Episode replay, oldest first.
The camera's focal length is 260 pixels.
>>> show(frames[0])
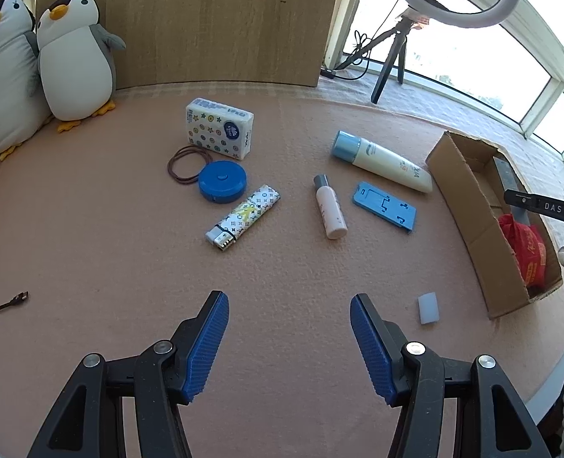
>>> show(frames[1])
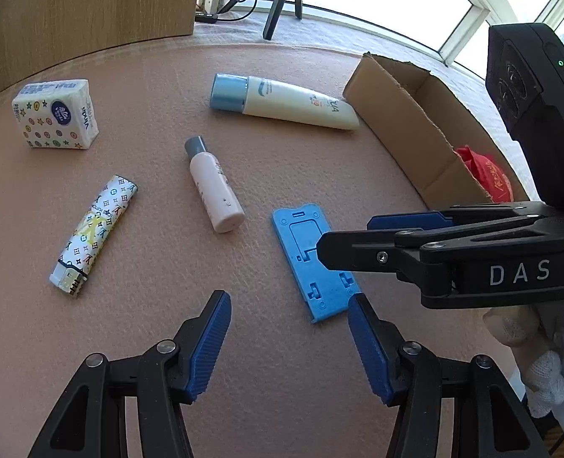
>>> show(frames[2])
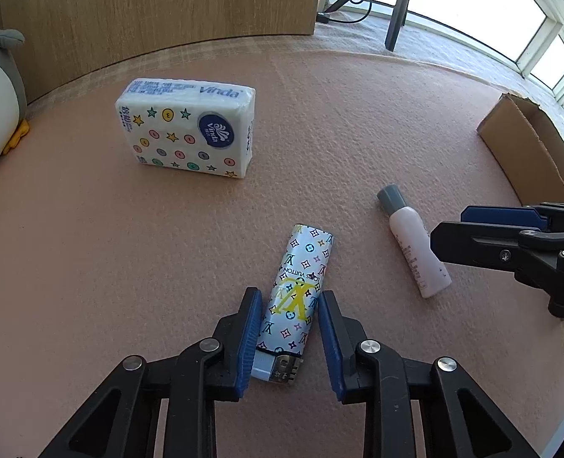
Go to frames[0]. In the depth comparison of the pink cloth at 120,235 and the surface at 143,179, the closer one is the pink cloth at 120,235.
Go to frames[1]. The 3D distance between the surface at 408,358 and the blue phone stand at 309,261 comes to 3.8 inches.
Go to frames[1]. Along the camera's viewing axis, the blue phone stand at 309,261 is 6.2 inches out.
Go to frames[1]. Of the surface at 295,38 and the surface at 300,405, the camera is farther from the surface at 295,38.
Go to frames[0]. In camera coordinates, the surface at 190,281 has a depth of 8.1 inches.
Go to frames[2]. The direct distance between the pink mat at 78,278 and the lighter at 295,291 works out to 5.0 inches.
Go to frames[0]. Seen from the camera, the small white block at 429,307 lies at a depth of 8.4 inches.
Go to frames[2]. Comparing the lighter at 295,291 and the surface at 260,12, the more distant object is the surface at 260,12.
